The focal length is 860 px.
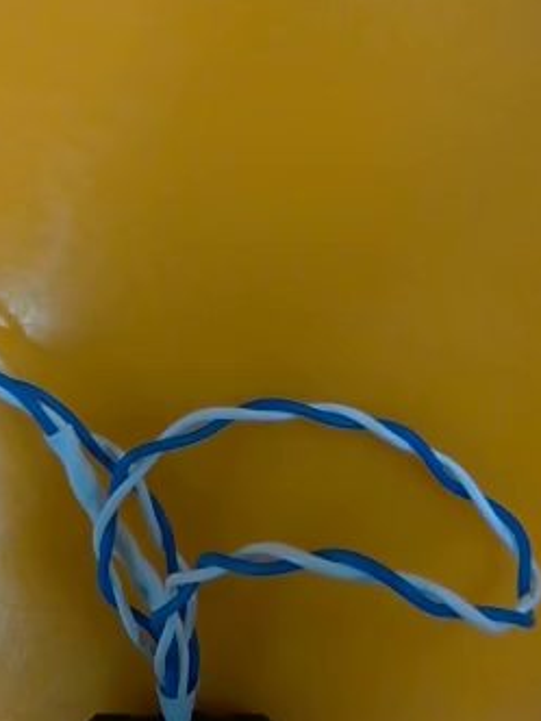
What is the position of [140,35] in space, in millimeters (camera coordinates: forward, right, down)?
(76, -12, -29)

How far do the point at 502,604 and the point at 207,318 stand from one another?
44mm

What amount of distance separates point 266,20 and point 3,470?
0.053 meters

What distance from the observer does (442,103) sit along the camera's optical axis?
0.078 meters

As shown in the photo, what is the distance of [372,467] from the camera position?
0.090 metres

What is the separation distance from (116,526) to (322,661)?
0.028 m

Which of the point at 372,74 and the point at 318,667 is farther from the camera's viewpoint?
the point at 318,667

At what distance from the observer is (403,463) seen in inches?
3.52

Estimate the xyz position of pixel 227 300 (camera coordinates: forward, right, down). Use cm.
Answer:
(8.4, -0.4, -0.6)

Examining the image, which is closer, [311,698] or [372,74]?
[372,74]

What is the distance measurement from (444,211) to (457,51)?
0.014 m

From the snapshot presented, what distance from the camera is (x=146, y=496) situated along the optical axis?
0.298 feet

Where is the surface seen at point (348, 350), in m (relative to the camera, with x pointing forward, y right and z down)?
(0.085, 0.007, -0.001)

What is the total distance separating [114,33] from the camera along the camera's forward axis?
0.075m

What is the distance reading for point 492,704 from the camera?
3.90 inches

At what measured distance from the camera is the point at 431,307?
0.275 ft

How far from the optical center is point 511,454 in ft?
0.292

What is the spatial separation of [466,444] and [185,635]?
0.037 m

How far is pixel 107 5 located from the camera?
0.075m

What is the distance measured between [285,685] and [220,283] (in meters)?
0.047
